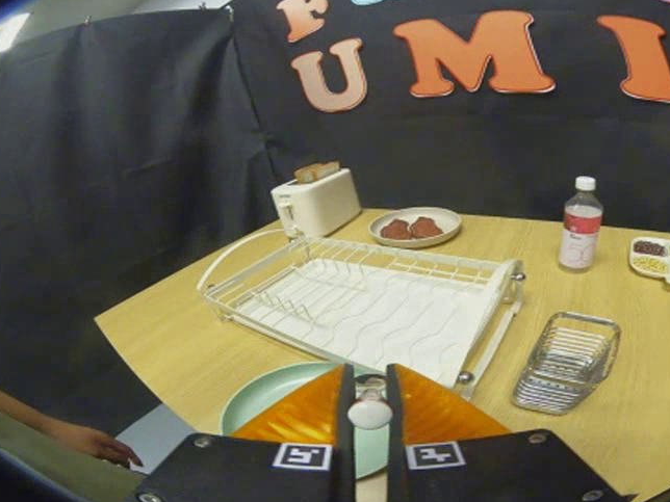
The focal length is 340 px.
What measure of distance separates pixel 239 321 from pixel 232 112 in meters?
0.94

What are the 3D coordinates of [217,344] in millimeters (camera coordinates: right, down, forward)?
(-190, 171, 508)

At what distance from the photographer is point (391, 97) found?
2.487ft

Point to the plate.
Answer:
(266, 396)

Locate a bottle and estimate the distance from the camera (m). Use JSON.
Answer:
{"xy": [582, 225], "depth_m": 0.398}

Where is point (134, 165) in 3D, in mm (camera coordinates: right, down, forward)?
(-649, -311, 932)

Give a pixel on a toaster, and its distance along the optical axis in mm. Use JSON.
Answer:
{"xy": [315, 201], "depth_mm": 749}

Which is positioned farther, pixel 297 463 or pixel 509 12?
pixel 509 12

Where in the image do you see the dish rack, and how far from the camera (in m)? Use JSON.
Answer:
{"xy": [361, 301], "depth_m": 0.529}

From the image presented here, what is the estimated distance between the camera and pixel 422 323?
45.0cm

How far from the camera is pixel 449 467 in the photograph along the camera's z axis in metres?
0.06

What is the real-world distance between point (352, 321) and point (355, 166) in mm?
617

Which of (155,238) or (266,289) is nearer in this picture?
(266,289)

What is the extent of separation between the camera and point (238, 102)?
3.672 ft

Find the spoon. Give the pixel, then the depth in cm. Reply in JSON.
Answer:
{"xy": [369, 410], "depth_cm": 9.8}

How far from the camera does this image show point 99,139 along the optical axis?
821 millimetres

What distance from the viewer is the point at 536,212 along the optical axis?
665 mm

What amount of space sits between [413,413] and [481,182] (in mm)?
744

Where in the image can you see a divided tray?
(668,261)

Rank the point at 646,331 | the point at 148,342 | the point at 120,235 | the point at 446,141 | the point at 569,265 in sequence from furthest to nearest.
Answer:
the point at 120,235 → the point at 446,141 → the point at 148,342 → the point at 569,265 → the point at 646,331

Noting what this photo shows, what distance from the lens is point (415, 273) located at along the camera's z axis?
0.56 m

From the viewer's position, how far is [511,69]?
530 millimetres

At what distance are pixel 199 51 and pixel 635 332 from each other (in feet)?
4.76
